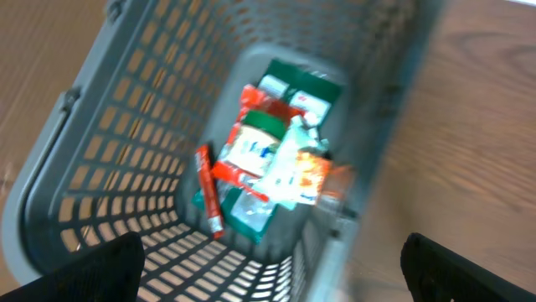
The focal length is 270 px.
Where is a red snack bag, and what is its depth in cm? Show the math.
Position in the image: (214, 216)
Opposite edges: (200, 147), (219, 238)
Span in the image = √((219 − 200)² + (238 − 147)²) = 93 px
Actual span ≈ 16.2 cm
Distance = focal length × actual span ÷ span in the image = 270 × 16.2 ÷ 93 = 47.0 cm
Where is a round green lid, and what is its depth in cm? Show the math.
Position in the image: (260, 120)
Opposite edges: (246, 114), (285, 131)
Span in the image = √((285 − 246)² + (131 − 114)²) = 43 px
Actual span ≈ 6.6 cm
Distance = focal length × actual span ÷ span in the image = 270 × 6.6 ÷ 43 = 41.4 cm
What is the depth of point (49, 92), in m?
0.621
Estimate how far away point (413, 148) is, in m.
0.466
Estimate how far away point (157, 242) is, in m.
0.375
